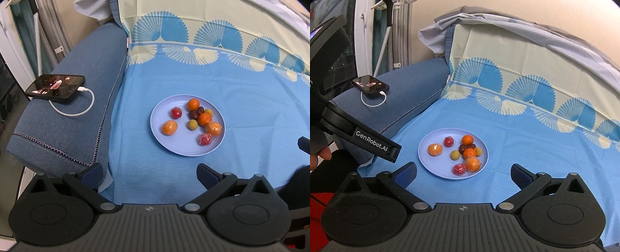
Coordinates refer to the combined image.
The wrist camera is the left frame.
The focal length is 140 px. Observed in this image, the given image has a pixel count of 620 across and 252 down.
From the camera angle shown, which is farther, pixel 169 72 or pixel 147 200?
pixel 169 72

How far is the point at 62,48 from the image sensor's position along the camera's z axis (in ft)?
1.897

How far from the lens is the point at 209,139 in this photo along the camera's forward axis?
322 millimetres

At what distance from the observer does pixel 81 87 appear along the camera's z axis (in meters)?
0.255

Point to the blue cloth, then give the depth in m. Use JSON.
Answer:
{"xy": [242, 100], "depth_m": 0.417}

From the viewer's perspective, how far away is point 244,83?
465mm

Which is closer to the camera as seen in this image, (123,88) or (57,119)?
(57,119)

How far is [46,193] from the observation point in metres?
0.058

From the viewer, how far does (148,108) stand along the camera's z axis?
0.417 metres

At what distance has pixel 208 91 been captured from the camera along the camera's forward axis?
450 mm

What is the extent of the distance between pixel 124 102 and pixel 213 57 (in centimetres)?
46.3

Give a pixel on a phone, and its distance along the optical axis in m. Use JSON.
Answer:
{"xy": [56, 88], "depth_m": 0.247}

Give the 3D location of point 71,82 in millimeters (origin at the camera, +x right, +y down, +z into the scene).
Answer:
(-168, -100, 261)

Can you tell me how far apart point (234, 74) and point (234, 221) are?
0.609 metres

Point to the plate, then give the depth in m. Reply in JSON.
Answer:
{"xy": [161, 124], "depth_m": 0.373}

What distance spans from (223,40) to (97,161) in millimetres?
739

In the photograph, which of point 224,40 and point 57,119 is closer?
point 57,119

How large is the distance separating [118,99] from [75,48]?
25.5 centimetres

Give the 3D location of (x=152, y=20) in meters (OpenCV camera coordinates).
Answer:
(0.003, -0.485, 0.512)

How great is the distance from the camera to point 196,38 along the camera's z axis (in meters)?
0.565

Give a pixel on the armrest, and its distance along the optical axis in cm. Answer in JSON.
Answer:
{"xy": [77, 135], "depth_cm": 24.9}
